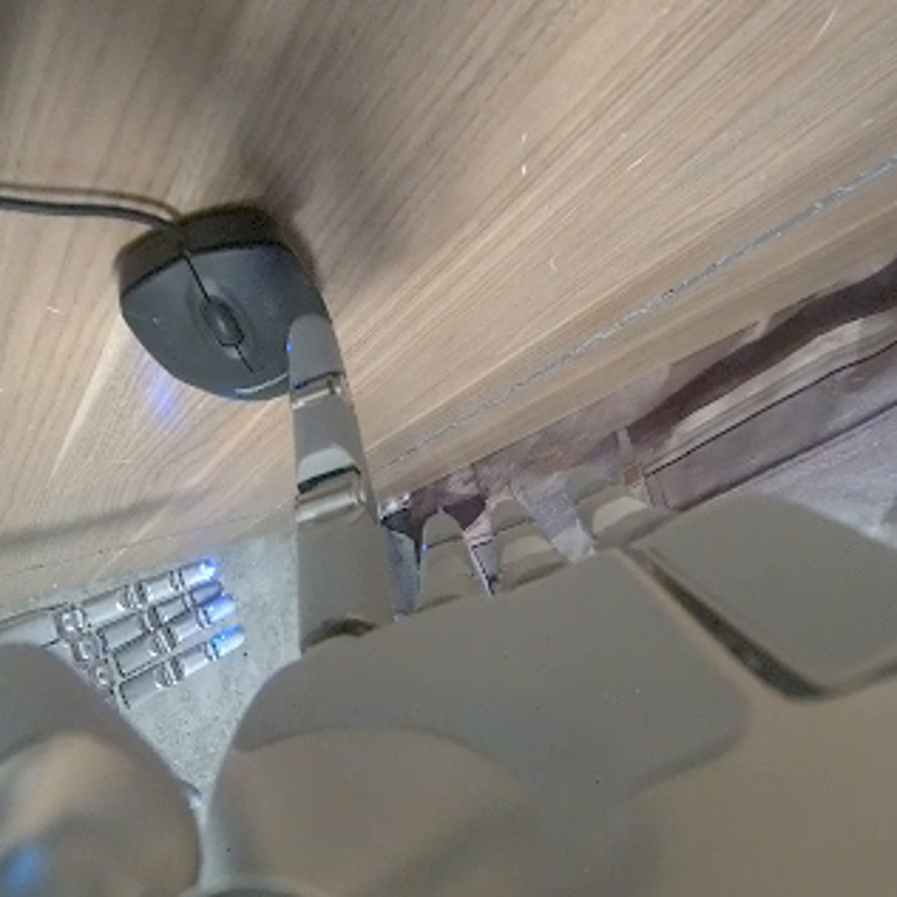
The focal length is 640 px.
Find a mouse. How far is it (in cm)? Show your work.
Pixel: (214, 273)
Edges: (142, 345), (311, 271)
Size in the image = √((311 − 142)² + (345 − 271)²) = 184 px
True size ≈ 5.7 cm
Distance from the camera = focal length × true size / size in the image = 640 × 5.7 / 184 = 19.8 cm
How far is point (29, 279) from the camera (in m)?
0.19
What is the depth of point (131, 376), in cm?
27.5
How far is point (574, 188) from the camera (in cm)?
24.2
